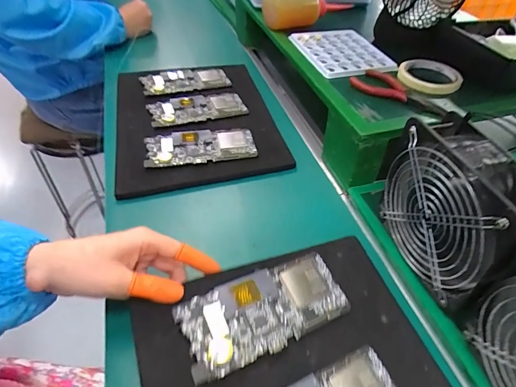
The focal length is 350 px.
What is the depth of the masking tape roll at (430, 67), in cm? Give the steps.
Edges: (397, 70), (462, 84)
True size ~ 9.8 cm
Size in the image = sqrt((462 - 397)**2 + (84 - 70)**2) = 66 px
Distance from the camera = focal length * true size / size in the image = 350 * 9.8 / 66 = 52.0 cm
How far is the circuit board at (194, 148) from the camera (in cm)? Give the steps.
Edges: (146, 153), (254, 143)
True size ~ 16.4 cm
Size in the image = sqrt((254 - 146)**2 + (153 - 143)**2) = 108 px
Distance from the camera = focal length * true size / size in the image = 350 * 16.4 / 108 = 53.1 cm
